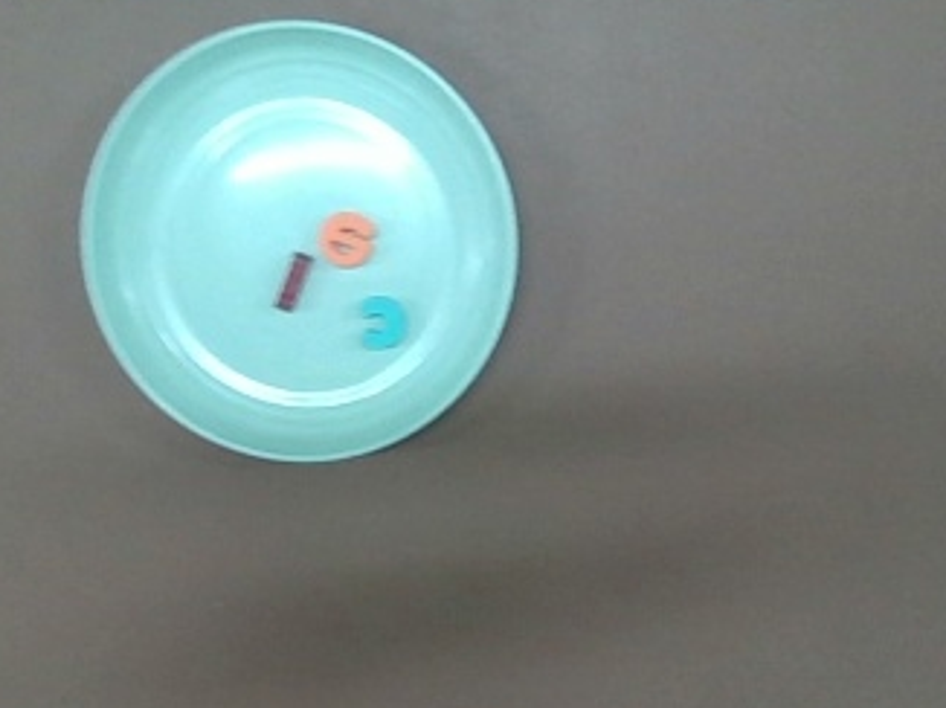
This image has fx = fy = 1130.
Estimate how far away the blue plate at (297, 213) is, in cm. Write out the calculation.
Real size ≈ 19.8 cm
Edge pixels: (298, 21), (298, 459)
Size in the image = 459 − 21 = 438 px
Depth = focal length × real size ÷ size in the image = 1130 × 19.8 ÷ 438 = 51.1 cm
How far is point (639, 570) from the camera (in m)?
0.571
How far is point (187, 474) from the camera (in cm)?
56.3
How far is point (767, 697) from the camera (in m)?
0.586
